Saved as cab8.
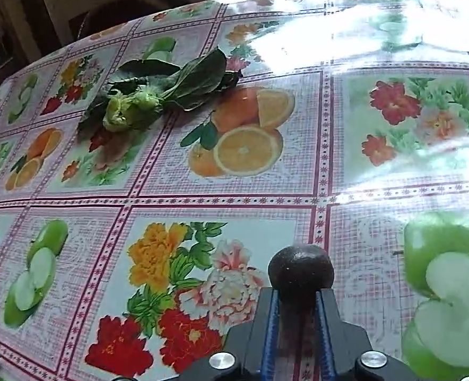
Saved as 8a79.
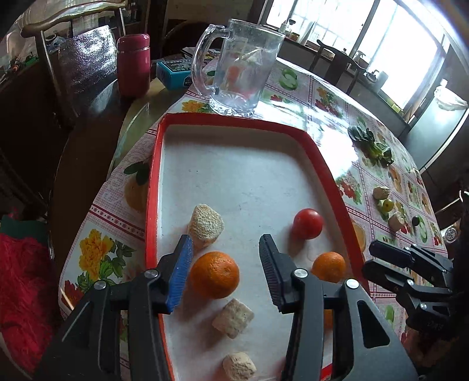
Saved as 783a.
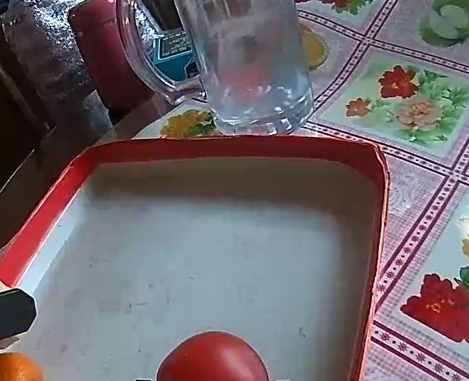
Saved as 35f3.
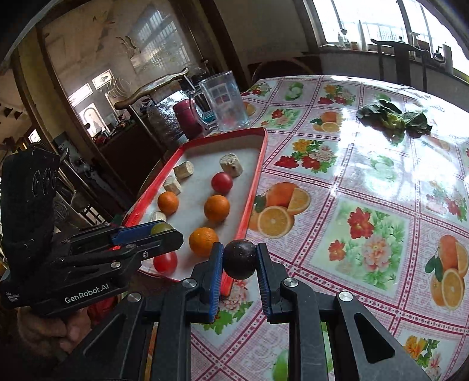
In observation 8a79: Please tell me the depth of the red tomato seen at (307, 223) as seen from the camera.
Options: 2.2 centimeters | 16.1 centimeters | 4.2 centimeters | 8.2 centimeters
16.1 centimeters
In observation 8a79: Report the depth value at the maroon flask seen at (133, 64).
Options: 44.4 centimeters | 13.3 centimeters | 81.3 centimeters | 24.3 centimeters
24.3 centimeters
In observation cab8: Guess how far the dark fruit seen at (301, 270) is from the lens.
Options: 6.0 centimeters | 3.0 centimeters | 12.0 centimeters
12.0 centimeters
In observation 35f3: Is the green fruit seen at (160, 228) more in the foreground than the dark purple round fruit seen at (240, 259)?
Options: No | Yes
No
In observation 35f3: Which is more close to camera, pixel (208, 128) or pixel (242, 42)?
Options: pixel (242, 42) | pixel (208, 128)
pixel (208, 128)
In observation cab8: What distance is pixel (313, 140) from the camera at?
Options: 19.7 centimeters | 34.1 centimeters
19.7 centimeters
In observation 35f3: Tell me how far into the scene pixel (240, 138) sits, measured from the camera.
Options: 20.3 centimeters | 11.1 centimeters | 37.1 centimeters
37.1 centimeters
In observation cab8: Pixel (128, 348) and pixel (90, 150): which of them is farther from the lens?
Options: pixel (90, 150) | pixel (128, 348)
pixel (90, 150)
